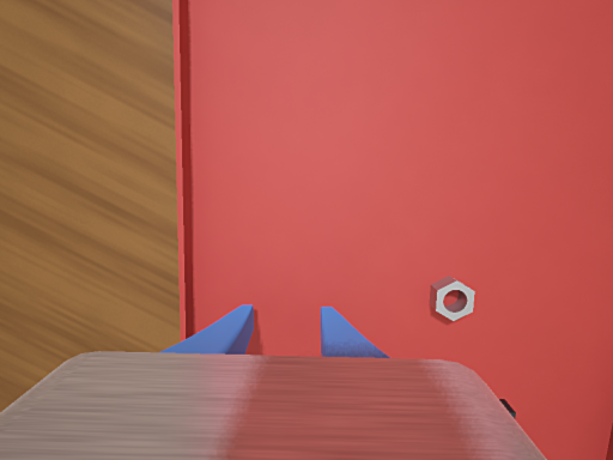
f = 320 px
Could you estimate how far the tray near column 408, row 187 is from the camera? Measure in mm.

141 millimetres

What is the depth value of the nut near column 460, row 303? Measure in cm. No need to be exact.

14 centimetres

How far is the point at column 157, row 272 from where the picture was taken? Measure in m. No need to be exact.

0.15 metres

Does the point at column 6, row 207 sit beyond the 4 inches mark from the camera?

Yes

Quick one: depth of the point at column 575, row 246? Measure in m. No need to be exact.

0.14 metres

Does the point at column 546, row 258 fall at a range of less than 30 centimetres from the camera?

Yes

